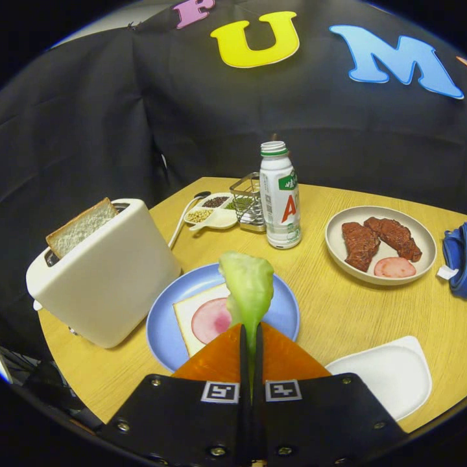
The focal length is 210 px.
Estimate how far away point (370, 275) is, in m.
0.25
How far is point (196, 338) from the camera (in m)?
0.23
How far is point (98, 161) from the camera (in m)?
0.66
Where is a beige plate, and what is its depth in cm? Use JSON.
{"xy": [355, 215], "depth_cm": 39.1}
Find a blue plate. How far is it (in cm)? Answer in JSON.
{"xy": [165, 339], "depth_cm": 24.1}
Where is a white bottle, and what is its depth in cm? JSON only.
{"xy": [277, 174], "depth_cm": 28.6}
